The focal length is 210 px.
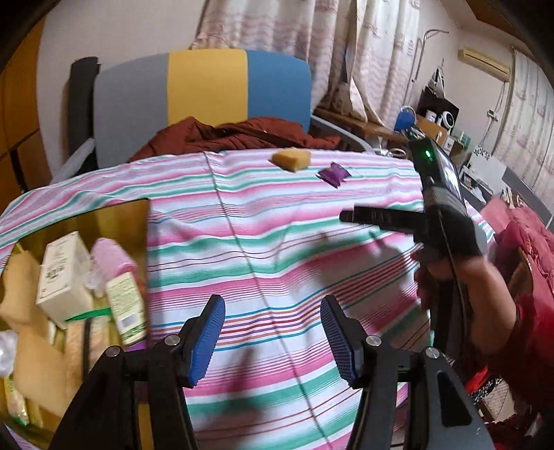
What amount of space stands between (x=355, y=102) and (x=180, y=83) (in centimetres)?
99.9

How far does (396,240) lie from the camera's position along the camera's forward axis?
0.30 m

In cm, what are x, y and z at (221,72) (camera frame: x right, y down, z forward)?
(-22.6, -76.5, 71.7)

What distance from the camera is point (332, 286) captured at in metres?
0.22

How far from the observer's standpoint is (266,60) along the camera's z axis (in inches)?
30.04

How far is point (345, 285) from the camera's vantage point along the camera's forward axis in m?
0.23

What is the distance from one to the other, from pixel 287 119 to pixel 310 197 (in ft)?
2.75

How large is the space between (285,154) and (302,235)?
0.22 meters

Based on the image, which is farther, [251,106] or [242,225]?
[251,106]

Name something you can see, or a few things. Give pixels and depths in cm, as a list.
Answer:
- striped tablecloth [277, 242]: 26.5 cm

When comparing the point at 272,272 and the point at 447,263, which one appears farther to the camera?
the point at 272,272

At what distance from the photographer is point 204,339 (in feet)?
0.28

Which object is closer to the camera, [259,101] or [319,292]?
[319,292]

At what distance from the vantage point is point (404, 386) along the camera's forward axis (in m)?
0.14

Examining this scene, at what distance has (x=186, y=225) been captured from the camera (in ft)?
0.85

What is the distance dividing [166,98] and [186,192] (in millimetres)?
729

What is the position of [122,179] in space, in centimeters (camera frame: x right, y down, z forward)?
(-29.6, -12.4, 33.4)

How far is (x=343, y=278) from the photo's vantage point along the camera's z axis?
0.23 meters
